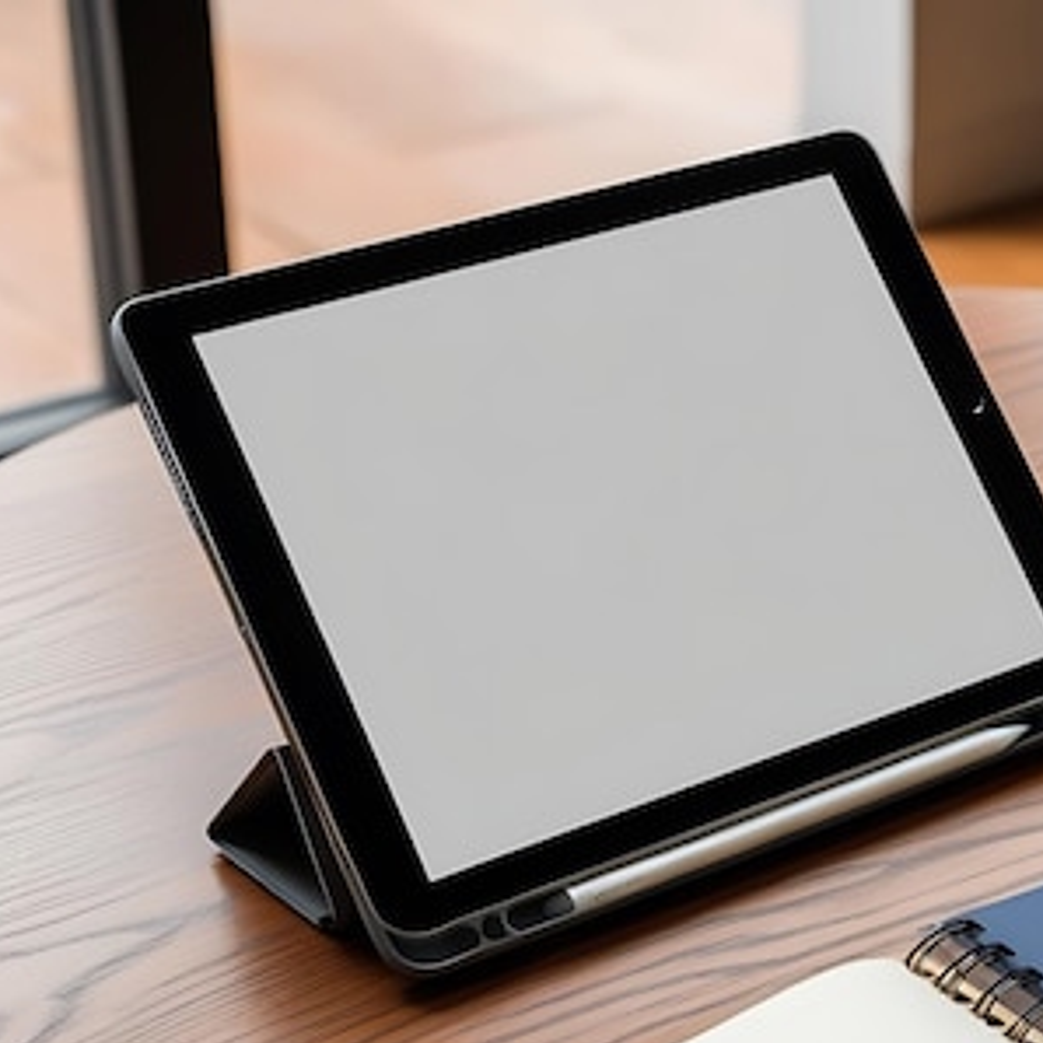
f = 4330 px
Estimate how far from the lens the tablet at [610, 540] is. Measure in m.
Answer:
1.33 metres
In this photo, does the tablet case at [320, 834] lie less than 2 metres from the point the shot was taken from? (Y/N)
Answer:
Y
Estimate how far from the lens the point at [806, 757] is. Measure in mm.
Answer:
1341 millimetres
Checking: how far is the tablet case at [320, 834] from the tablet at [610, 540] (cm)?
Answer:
13 centimetres
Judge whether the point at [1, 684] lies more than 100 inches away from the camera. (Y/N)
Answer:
N
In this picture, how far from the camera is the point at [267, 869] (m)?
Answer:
1.30 metres
